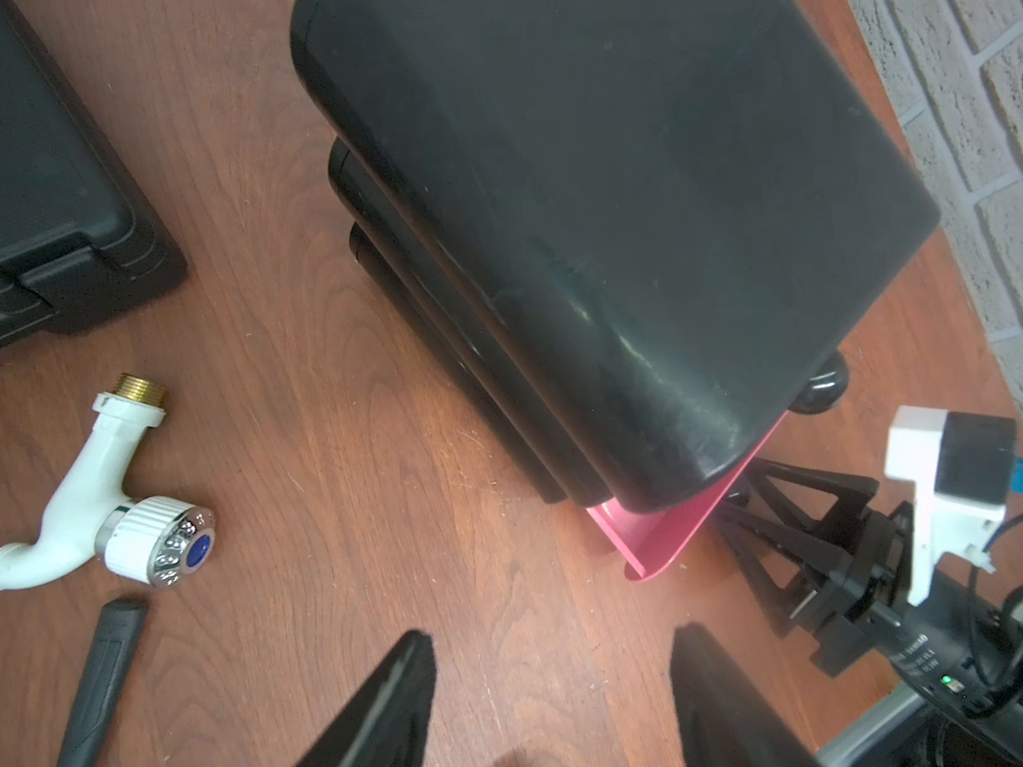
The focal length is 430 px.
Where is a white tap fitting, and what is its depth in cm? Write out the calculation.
Position in the image: (154, 535)
Edge pixels: (62, 481), (193, 571)
Size in the image = √((193 - 62)² + (571 - 481)²) = 159 px
True size ≈ 7.5 cm
Distance from the camera = focal length × true size / size in the image = 430 × 7.5 / 159 = 20.3 cm
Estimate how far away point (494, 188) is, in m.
0.136
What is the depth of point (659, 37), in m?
0.157
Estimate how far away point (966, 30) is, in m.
0.460
